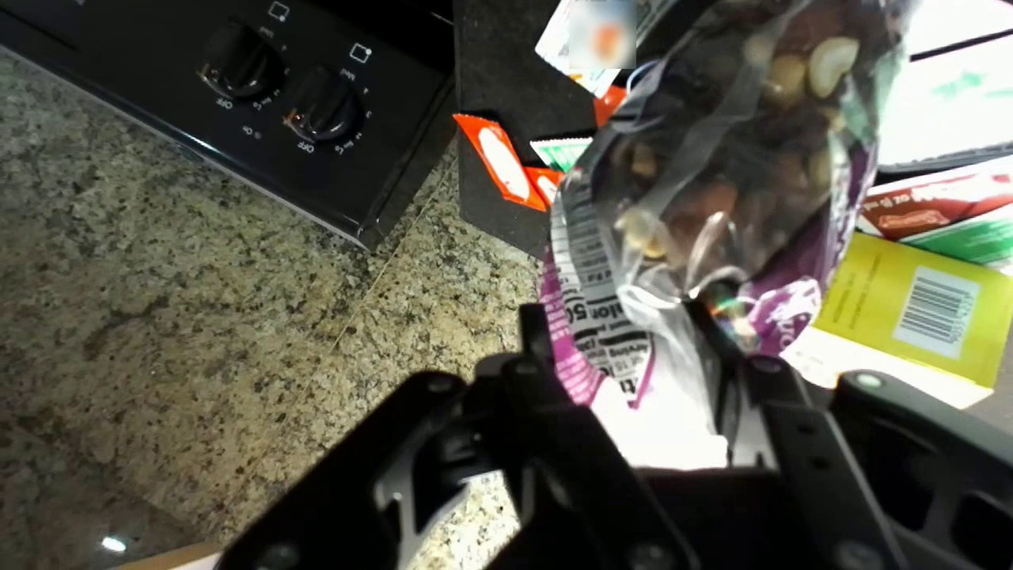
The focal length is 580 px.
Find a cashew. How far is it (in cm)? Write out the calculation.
Pixel: (835, 54)
Endpoints: (810, 88), (849, 37)
Size in the image = sqrt((849 - 810)^2 + (88 - 37)^2) = 64 px
True size: about 1.6 cm
Distance from the camera = focal length * true size / size in the image = 580 * 1.6 / 64 = 14.5 cm
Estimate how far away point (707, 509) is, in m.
0.089
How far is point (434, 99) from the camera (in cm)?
46.1
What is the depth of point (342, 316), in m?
0.492
